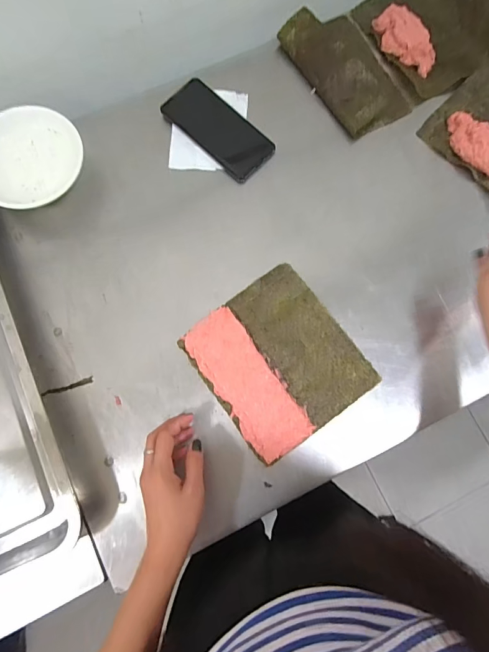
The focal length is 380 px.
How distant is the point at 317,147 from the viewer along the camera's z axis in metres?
0.558

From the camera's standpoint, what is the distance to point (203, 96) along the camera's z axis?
0.560 m

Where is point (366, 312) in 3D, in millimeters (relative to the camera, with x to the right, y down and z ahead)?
(162, -18, 507)

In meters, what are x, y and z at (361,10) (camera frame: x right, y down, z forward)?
(0.186, -0.500, 0.605)

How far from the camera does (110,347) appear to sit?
0.491 metres

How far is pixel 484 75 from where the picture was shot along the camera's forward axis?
1.856 feet

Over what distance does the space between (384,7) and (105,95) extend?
17.93 inches

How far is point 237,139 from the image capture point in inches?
21.74

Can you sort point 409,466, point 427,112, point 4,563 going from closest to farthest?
point 4,563 < point 427,112 < point 409,466

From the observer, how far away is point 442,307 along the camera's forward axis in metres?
0.513

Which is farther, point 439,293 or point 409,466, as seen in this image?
point 409,466

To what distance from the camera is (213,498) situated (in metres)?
0.463

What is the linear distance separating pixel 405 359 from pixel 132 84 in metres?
0.565

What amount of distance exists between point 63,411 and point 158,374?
12.4cm

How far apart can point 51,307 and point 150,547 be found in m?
0.318

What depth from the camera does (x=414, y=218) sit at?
536mm

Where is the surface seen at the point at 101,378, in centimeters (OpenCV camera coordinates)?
(-18.0, 6.6, 47.9)

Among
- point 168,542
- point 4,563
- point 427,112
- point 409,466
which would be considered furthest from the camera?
point 409,466

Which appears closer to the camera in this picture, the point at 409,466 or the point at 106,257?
the point at 106,257

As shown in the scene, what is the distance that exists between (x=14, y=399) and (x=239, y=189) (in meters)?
0.402

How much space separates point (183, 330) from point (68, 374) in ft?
0.498

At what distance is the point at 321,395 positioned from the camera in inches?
18.93

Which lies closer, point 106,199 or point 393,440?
point 393,440
